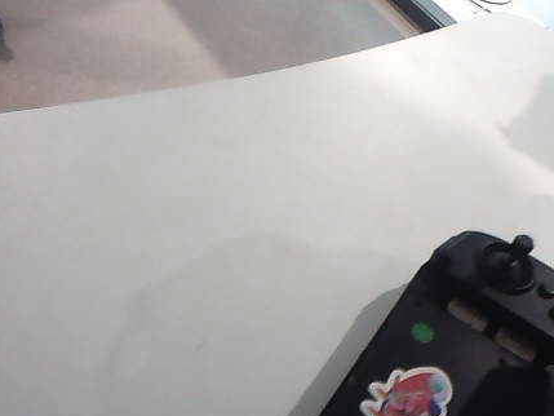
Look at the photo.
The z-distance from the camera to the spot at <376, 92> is 0.429 m.
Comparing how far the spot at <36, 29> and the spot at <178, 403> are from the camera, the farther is the spot at <36, 29>.
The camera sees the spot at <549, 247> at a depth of 0.356 m.
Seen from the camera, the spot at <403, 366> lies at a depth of 0.256 m.
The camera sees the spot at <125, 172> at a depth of 0.336 m.
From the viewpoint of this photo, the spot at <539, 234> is 0.362 m away.
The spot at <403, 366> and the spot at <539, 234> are 0.164 m apart.
